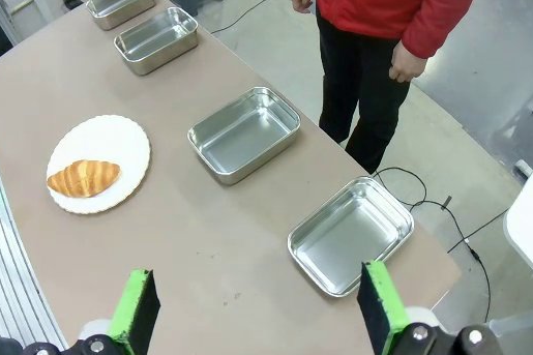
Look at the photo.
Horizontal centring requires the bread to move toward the right.
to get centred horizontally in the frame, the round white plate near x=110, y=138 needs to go right.
